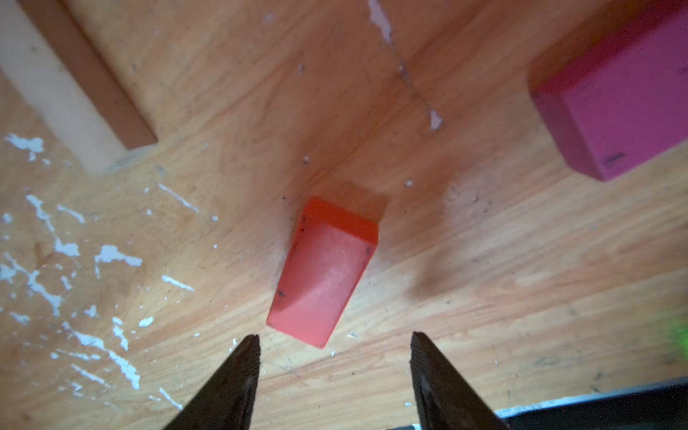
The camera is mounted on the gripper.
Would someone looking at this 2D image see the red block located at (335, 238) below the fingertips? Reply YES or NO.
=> NO.
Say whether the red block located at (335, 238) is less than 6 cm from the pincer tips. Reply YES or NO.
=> YES
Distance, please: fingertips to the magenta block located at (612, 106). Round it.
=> Around 4 in to the magenta block located at (612, 106).
